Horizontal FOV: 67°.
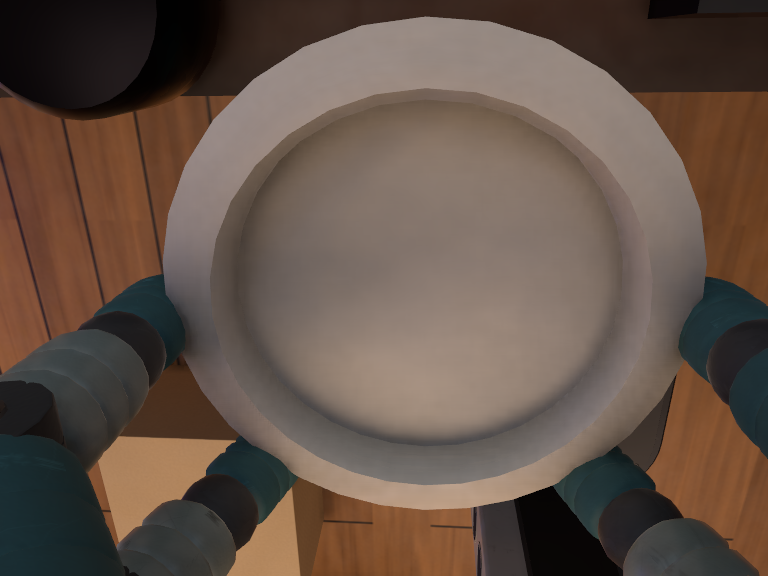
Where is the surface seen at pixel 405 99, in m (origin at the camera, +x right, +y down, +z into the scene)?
(0.003, -0.030, 0.092)

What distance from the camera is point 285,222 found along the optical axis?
0.362 feet

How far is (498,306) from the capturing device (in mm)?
114

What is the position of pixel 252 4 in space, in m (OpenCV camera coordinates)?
(-0.058, -0.126, 0.256)

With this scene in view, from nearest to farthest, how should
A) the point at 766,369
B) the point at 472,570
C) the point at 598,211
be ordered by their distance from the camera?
the point at 766,369 → the point at 598,211 → the point at 472,570

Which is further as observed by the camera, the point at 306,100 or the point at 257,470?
the point at 257,470

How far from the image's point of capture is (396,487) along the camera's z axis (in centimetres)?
12.3

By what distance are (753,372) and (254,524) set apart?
9.3cm

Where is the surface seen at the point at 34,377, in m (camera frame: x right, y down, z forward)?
(-0.048, 0.012, 0.079)

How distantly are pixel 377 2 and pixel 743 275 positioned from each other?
1.087m

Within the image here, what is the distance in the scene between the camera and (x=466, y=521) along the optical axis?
1.376 metres

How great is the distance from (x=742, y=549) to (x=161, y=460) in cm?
131.6

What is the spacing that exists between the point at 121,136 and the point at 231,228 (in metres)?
1.108

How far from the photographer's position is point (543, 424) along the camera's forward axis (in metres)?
0.121

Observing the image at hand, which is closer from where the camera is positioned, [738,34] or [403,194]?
[403,194]

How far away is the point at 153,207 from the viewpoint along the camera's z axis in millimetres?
1123

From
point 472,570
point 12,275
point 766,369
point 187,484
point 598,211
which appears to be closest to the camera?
point 766,369

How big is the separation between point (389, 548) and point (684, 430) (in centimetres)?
74.3

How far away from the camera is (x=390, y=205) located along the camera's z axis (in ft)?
0.352

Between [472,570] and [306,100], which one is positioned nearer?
[306,100]

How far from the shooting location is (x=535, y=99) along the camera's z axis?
88 millimetres

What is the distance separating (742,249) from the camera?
42.17 inches

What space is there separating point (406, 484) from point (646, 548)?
4.7 cm
